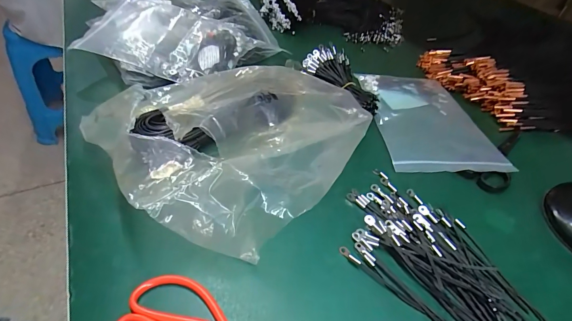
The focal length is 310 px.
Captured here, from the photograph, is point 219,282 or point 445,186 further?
point 445,186

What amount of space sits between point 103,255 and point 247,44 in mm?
395

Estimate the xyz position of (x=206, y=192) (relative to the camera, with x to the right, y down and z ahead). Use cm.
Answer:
(-6.8, 2.7, 26.9)

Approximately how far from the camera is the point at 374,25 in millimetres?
713

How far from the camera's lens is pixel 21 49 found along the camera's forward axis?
1158 millimetres

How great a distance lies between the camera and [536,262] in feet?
1.034

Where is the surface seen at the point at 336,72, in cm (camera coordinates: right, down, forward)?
(7.6, -13.2, 47.2)

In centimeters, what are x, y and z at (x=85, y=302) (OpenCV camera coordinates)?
(-16.3, 11.5, 25.5)

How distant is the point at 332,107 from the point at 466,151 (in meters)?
0.187

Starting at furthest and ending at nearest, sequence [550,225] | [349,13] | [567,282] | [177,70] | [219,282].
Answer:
[349,13] → [177,70] → [550,225] → [567,282] → [219,282]

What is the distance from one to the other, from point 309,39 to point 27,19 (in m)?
0.965

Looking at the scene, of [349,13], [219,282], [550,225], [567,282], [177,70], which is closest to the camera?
[219,282]

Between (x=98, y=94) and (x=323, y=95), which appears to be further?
(x=98, y=94)

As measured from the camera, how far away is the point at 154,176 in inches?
10.52

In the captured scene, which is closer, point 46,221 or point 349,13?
point 349,13

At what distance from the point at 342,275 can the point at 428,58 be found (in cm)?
46.1

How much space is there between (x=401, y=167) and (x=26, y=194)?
1.343 m

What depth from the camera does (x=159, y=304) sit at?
0.827ft

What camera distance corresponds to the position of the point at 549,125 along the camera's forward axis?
475 mm

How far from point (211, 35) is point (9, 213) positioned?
1.117 meters

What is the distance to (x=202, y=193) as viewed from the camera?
0.268 meters

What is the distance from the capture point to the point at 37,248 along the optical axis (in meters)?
1.039

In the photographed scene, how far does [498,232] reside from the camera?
340mm
